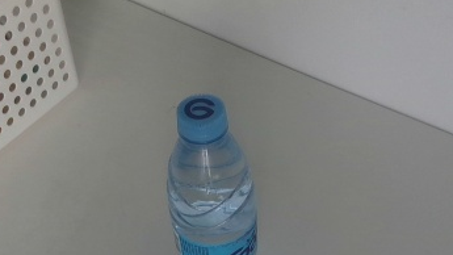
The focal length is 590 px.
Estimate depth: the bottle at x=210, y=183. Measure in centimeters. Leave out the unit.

40.2

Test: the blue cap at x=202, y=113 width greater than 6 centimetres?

Nope.

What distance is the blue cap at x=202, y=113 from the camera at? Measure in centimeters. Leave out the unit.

37.7

